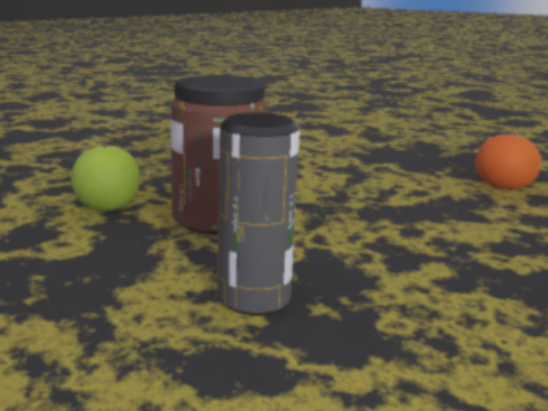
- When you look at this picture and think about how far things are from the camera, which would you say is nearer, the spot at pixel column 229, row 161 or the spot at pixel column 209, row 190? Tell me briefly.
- The spot at pixel column 229, row 161 is nearer the lens.
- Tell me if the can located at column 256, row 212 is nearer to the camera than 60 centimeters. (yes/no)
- Yes.
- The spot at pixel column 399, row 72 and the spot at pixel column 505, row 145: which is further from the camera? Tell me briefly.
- It would be the spot at pixel column 399, row 72.
